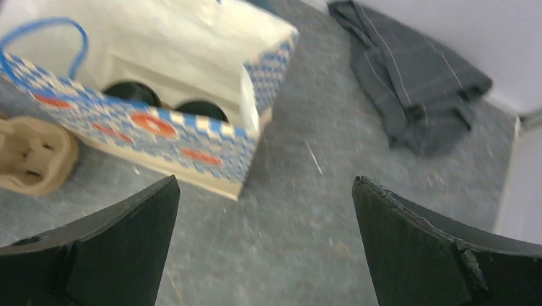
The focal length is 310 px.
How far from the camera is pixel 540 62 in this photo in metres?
0.59

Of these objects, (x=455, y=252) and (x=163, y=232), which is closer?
(x=455, y=252)

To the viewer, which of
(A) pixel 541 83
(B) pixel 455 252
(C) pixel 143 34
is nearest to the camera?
(B) pixel 455 252

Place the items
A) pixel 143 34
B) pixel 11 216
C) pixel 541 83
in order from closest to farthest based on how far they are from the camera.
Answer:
pixel 143 34
pixel 11 216
pixel 541 83

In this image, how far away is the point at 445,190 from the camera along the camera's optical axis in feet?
1.99

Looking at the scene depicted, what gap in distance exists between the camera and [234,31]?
1.218 feet

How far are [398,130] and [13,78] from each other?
0.58 m

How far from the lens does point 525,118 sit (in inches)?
27.24

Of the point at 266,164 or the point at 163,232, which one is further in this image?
the point at 266,164

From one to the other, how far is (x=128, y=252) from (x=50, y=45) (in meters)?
0.36

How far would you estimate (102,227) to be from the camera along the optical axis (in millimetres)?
85

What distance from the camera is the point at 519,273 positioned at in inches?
2.03

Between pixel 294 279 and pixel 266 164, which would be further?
pixel 266 164

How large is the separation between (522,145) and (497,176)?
0.368 ft

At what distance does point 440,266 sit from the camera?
0.07 meters

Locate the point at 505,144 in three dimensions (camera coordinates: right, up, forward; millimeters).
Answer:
(496, 18, 658)

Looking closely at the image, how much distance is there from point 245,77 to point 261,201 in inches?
11.13

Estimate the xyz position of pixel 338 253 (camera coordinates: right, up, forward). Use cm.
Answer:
(11.7, -17.3, 54.1)

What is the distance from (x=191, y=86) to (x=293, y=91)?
201 mm

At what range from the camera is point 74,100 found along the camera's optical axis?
310 mm

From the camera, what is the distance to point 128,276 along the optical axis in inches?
3.76

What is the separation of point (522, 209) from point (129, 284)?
73.6cm

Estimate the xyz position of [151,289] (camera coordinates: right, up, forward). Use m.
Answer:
(-0.044, -0.050, 0.115)
